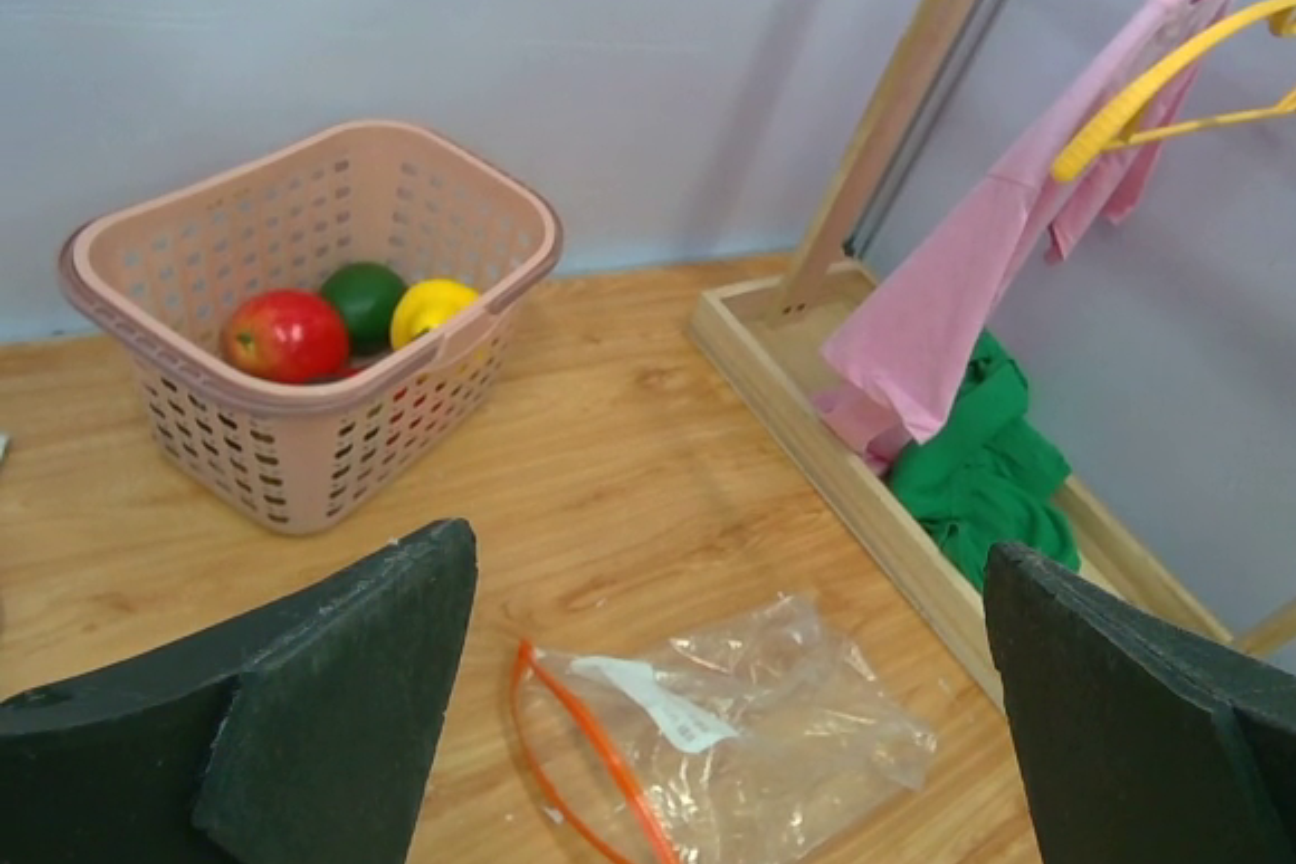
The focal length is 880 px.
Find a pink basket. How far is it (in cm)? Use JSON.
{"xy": [162, 269], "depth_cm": 56.0}
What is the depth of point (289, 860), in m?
0.089
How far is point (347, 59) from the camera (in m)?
0.633
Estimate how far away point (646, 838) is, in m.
0.556
